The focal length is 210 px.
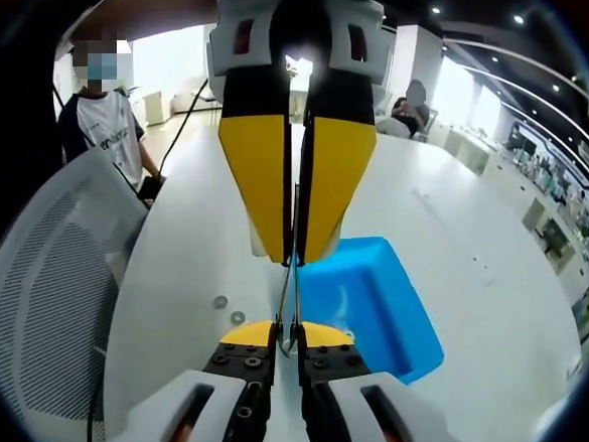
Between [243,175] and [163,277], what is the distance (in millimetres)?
238

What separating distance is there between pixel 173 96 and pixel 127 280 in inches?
178.41

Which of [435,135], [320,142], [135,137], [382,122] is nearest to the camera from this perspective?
[320,142]

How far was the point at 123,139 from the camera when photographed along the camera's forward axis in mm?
574

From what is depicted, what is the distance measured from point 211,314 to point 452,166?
0.981 metres

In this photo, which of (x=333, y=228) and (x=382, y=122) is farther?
(x=382, y=122)

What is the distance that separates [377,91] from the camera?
6.6 cm

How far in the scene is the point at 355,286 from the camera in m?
0.248

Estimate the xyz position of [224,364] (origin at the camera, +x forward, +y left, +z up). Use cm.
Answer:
(6.2, 2.6, -5.3)

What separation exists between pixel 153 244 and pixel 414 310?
0.346m

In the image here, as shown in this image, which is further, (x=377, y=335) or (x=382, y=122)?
(x=382, y=122)

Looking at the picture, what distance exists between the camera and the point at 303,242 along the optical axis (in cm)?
6.7

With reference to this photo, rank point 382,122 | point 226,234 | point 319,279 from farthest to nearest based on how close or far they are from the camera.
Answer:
point 382,122 > point 226,234 > point 319,279

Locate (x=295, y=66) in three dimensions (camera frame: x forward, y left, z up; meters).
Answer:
(2.599, -0.030, 2.321)

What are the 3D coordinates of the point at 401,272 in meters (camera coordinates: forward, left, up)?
(0.210, -0.118, -0.056)

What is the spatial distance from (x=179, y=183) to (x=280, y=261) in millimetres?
404

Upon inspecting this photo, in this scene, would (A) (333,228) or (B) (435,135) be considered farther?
(B) (435,135)

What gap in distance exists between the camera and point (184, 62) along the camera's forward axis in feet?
9.211

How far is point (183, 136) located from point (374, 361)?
322.6 centimetres

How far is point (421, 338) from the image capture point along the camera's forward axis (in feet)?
0.532

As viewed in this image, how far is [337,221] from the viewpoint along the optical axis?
0.214ft

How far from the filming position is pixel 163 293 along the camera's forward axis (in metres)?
0.209

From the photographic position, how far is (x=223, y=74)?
2.41 inches
